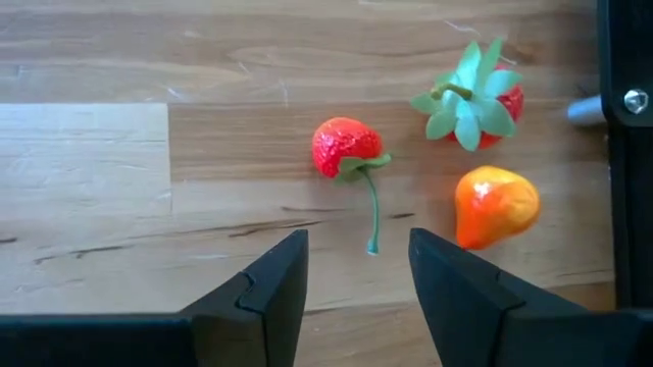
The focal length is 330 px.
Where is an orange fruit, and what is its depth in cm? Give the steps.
Location: (496, 207)
Edges: (496, 167), (498, 240)
Size in the image = sqrt((498 - 496)^2 + (240 - 167)^2) = 73 px
Physical size: about 2.9 cm
Distance from the camera = focal length * physical size / size in the image = 330 * 2.9 / 73 = 13.1 cm
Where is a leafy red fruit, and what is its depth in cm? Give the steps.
Location: (472, 102)
Edges: (456, 71), (492, 144)
Size in the image = sqrt((492 - 456)^2 + (144 - 71)^2) = 81 px
Physical size: about 3.3 cm
Distance from the camera = focal length * physical size / size in the image = 330 * 3.3 / 81 = 13.4 cm
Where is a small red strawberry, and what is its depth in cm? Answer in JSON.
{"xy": [343, 146], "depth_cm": 12.5}
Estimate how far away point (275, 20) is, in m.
0.14
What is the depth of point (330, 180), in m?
0.14
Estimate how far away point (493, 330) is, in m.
0.06
